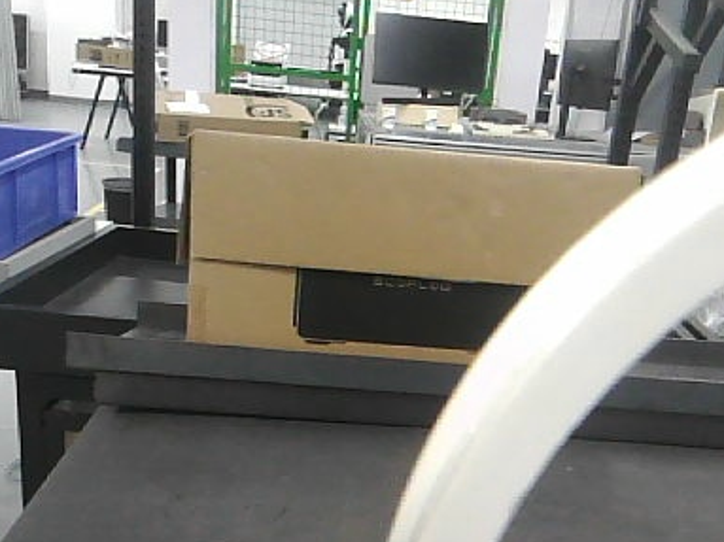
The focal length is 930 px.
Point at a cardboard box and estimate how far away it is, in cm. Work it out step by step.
Position in the image: (354, 250)
Edge pixels: (399, 355), (416, 152)
Apparent span = √((416 - 399)² + (355 - 152)²) = 204 px
Actual span ≈ 20.8 cm
Depth = focal length · actual span / apparent span = 930 · 20.8 / 204 = 94.8 cm
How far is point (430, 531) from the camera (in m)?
0.086
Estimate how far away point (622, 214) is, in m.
0.090
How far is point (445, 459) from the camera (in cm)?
8.8
